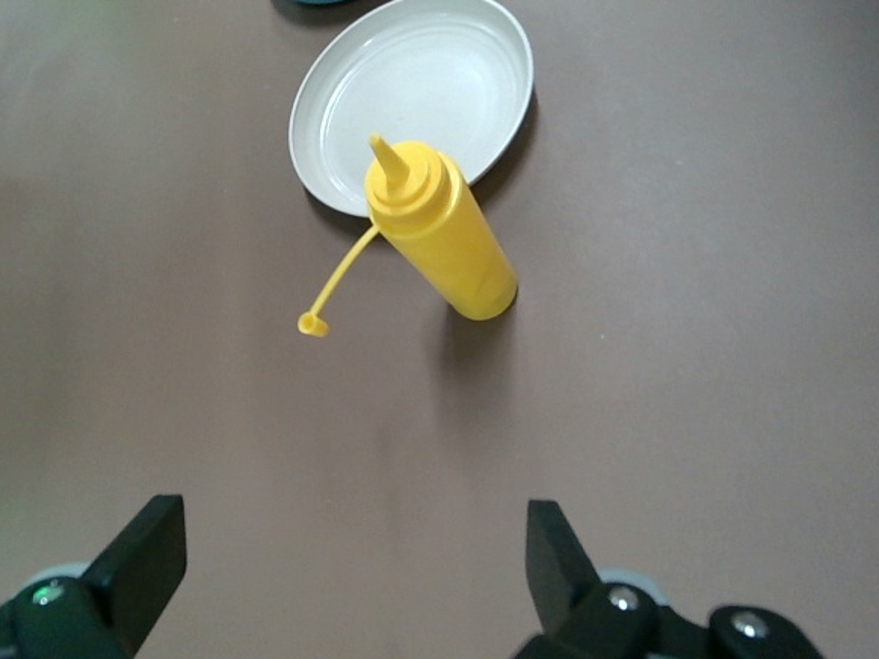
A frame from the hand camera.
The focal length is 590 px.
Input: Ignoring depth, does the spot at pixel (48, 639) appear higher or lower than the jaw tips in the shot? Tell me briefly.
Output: In the shot, the spot at pixel (48, 639) appears lower than the jaw tips.
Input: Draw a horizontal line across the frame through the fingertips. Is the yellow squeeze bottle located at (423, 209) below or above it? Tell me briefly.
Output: In the frame, the yellow squeeze bottle located at (423, 209) is above the fingertips.
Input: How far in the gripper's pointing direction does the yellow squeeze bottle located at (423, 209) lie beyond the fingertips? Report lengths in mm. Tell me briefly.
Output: About 111 mm.
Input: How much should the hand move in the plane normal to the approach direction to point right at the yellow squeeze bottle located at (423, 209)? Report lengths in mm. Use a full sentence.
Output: It's 23 mm to the right and 88 mm up in the gripper's frame.
